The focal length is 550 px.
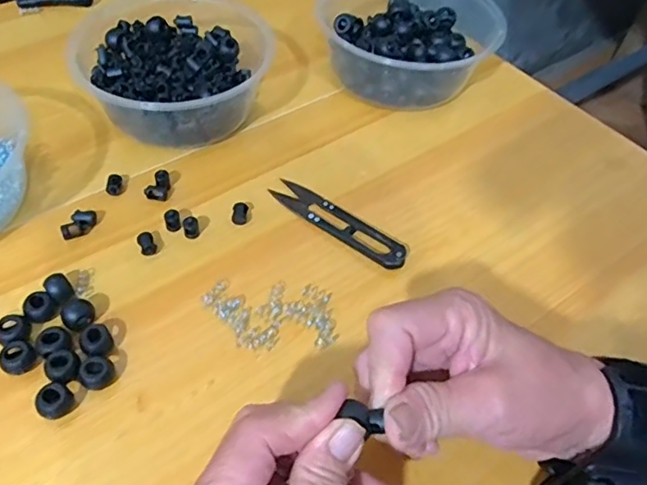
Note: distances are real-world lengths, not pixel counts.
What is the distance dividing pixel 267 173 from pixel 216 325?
4.88 inches

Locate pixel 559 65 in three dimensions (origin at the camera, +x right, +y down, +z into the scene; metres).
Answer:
(0.496, -0.373, 1.198)

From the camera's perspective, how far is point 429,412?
216 mm

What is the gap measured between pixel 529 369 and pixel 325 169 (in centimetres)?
21.0

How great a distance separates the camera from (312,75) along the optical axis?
455mm

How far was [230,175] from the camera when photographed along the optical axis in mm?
379

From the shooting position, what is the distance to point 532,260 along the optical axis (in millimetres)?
354

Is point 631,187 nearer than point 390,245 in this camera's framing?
No

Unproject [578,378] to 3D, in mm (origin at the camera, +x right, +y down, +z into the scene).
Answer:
(98, 53, 221)

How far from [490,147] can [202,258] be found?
0.23 metres

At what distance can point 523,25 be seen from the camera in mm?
1042

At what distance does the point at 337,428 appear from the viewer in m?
0.20

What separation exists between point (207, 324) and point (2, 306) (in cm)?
11.6

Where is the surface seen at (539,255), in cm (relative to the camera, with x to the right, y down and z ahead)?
(13.5, 0.8, 35.6)

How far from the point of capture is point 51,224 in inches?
13.32

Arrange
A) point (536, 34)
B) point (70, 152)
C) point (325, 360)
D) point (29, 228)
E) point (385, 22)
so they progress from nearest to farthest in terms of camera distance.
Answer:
point (325, 360) < point (29, 228) < point (70, 152) < point (385, 22) < point (536, 34)

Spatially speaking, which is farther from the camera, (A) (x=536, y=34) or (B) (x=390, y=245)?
(A) (x=536, y=34)

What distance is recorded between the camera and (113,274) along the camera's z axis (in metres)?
0.32

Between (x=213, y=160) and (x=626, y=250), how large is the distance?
0.918 ft

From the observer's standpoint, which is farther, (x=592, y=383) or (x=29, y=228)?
(x=29, y=228)

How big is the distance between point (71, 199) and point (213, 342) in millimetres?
146

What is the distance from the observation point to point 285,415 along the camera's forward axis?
0.670 feet

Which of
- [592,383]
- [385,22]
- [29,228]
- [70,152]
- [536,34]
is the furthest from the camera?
[536,34]
